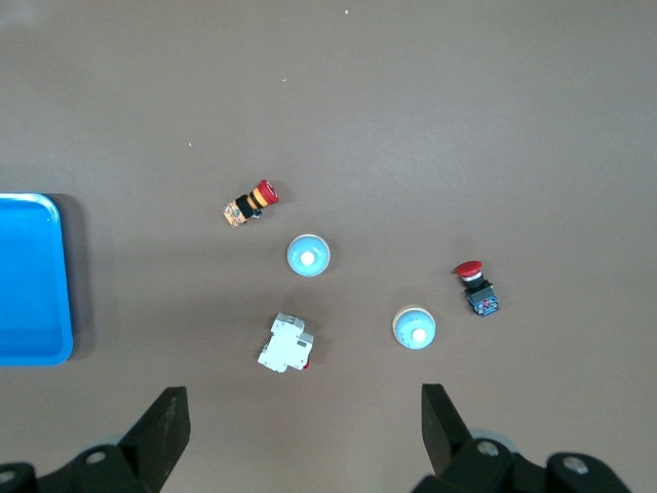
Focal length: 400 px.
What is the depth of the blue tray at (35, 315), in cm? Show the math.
Actual span ≈ 26.7 cm
Edges: (36, 194), (36, 365)
Apparent span = 365 − 194 = 171 px
Distance from the camera = focal length × actual span / apparent span = 400 × 26.7 / 171 = 62.5 cm
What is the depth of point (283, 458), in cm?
65.3
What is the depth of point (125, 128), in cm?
58.4
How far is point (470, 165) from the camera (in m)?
0.579
